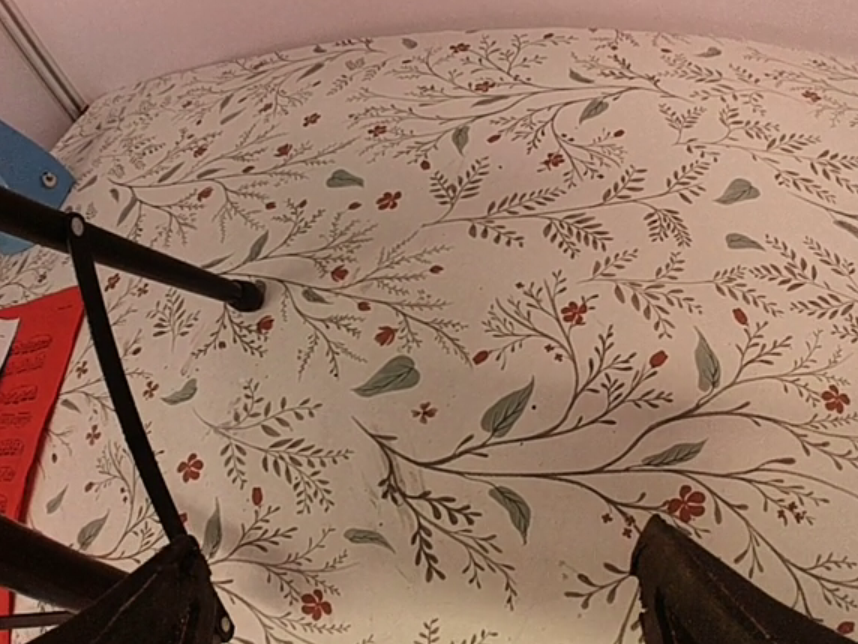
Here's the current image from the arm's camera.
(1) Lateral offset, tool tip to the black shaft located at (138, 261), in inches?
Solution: Left 4.9in
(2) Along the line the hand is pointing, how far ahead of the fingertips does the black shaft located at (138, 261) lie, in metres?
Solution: 0.131m
